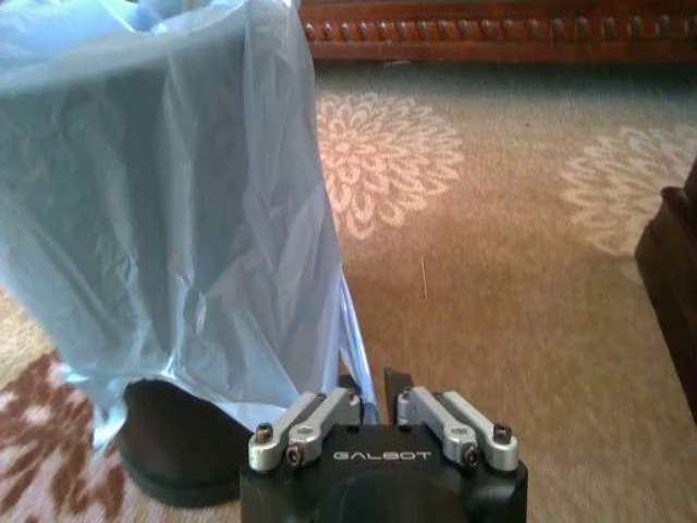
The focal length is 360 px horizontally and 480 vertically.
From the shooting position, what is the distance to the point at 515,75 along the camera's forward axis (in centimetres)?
83.1

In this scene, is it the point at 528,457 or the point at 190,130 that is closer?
the point at 190,130

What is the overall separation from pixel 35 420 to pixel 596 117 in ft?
2.99

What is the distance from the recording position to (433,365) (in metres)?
0.37

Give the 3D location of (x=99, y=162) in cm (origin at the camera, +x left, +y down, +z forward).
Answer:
(12.0, -3.8, 16.7)

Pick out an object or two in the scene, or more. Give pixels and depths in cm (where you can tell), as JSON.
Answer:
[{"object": "hem", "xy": [361, 348]}, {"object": "bag", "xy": [175, 197], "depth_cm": 17.5}]

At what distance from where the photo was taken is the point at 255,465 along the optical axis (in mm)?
114

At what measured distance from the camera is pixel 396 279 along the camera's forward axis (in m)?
0.45

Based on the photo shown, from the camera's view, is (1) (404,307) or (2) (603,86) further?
(2) (603,86)

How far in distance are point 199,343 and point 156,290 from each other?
0.03 m

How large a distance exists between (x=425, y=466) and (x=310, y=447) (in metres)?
0.04

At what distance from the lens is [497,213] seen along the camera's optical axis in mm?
515

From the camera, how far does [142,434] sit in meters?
0.27

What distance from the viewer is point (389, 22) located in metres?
0.69

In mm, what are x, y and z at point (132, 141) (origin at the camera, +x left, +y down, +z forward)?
(103, -45, 165)

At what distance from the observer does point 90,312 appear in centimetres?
20.3

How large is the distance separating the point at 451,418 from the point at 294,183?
123 millimetres

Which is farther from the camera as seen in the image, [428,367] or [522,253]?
[522,253]
